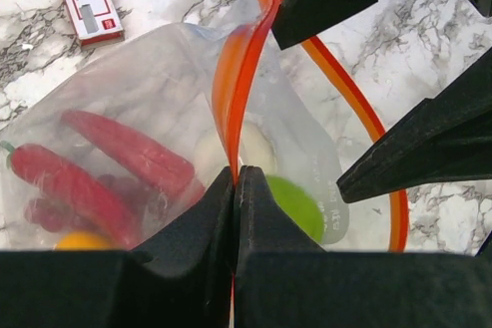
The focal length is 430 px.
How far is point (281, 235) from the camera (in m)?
0.087
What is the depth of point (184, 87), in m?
0.373
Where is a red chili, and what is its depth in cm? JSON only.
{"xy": [64, 181], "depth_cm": 29.0}
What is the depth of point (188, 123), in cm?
35.8
